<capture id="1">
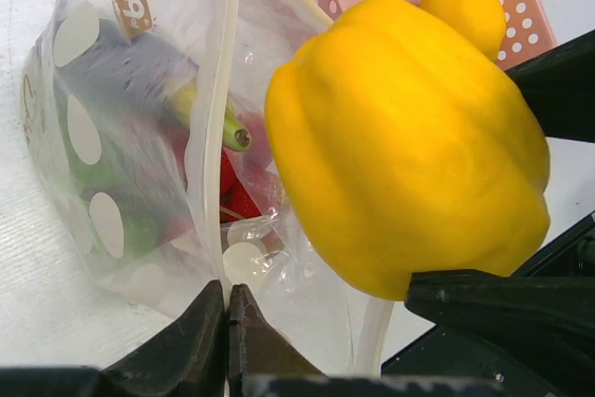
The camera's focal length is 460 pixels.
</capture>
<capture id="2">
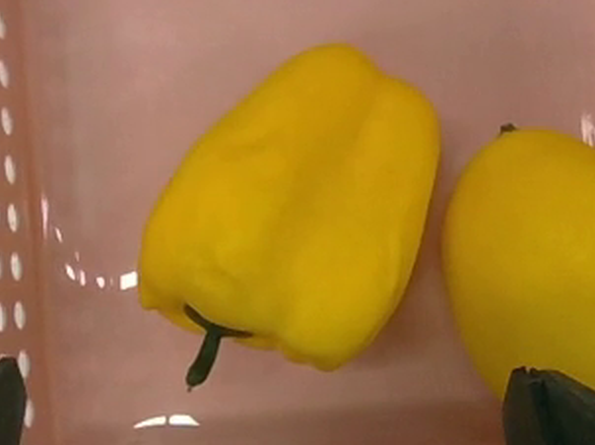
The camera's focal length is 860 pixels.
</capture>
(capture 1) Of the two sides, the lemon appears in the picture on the right.
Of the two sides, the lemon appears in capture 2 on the right.
